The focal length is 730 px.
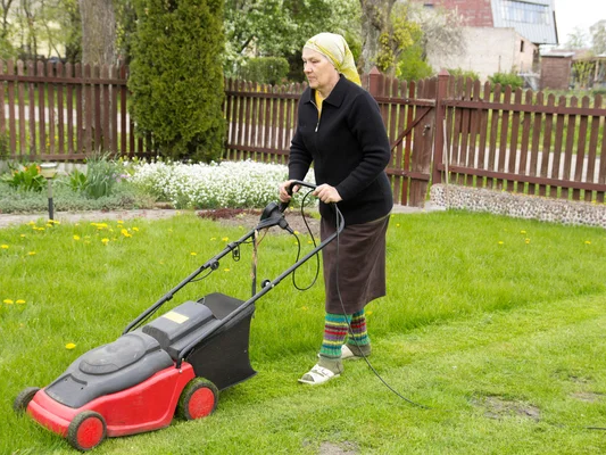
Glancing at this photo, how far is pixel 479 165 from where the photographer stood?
996 cm

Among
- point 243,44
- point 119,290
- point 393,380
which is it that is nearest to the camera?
point 393,380

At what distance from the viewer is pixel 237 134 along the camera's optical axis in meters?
12.9

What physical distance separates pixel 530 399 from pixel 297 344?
1488mm

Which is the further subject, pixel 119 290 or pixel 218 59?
pixel 218 59

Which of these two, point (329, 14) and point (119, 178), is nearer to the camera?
point (119, 178)

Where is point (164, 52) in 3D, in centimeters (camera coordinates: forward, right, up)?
(1130, -216, 272)

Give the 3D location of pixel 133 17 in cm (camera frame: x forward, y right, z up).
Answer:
(2223, -521, 645)

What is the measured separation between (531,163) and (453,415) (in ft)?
20.9

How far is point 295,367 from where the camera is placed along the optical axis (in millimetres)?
4469

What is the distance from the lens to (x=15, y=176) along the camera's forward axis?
30.1 feet

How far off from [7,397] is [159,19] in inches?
343

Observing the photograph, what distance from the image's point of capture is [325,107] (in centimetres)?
404

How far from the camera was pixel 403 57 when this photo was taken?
1340 inches

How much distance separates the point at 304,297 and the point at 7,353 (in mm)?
2227

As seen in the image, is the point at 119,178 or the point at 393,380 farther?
the point at 119,178

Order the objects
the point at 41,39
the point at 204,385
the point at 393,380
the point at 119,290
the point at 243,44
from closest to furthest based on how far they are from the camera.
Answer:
1. the point at 204,385
2. the point at 393,380
3. the point at 119,290
4. the point at 243,44
5. the point at 41,39

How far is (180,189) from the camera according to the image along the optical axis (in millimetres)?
9579

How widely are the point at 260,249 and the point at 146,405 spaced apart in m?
3.67

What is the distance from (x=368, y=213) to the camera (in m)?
4.12

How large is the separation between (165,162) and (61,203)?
130 inches

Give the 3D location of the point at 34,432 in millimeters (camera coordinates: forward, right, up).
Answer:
(3322, -1235, -945)

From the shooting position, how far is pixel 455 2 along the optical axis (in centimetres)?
6817
